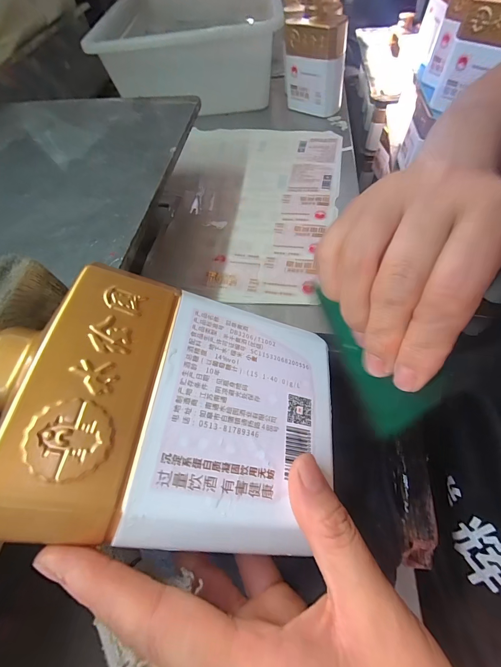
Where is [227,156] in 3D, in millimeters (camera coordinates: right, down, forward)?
(-43, -328, 531)

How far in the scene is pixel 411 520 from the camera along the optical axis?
0.182 m

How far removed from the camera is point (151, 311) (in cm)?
14.0

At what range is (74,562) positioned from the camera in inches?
4.22

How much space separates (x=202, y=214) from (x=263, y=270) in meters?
0.156

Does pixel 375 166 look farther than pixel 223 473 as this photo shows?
Yes

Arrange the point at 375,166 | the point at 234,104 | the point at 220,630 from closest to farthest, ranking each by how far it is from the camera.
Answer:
the point at 220,630 → the point at 234,104 → the point at 375,166

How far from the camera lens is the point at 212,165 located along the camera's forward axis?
1.696 feet

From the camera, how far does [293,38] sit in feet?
1.689

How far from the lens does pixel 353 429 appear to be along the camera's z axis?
0.531 ft

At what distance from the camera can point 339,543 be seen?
12.0 centimetres

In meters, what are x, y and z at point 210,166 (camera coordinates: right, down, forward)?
(-0.071, -0.299, 0.515)

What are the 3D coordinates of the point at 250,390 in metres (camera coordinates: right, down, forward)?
(0.000, 0.026, 0.146)

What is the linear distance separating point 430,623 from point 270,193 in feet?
1.748

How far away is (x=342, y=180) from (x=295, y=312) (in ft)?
0.877

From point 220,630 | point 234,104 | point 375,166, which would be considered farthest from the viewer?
point 375,166

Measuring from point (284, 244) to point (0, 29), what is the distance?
0.652m

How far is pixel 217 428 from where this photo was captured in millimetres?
133

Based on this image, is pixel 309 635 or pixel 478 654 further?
pixel 478 654

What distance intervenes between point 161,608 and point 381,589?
7.8 cm

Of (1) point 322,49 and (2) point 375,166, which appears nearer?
(1) point 322,49

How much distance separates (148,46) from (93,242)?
503 millimetres

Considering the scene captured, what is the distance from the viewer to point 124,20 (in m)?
0.720
